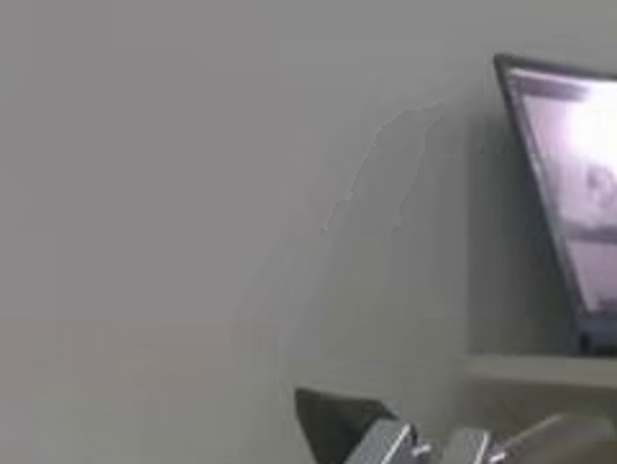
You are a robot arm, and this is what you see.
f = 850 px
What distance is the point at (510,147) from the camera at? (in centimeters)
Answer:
70.5 centimeters
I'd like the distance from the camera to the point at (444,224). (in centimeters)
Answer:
66.6 centimeters
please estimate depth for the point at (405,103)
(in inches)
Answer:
26.1 inches
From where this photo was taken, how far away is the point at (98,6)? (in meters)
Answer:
0.551 meters
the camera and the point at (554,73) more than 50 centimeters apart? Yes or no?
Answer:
yes
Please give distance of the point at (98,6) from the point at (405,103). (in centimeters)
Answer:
24.4 centimeters
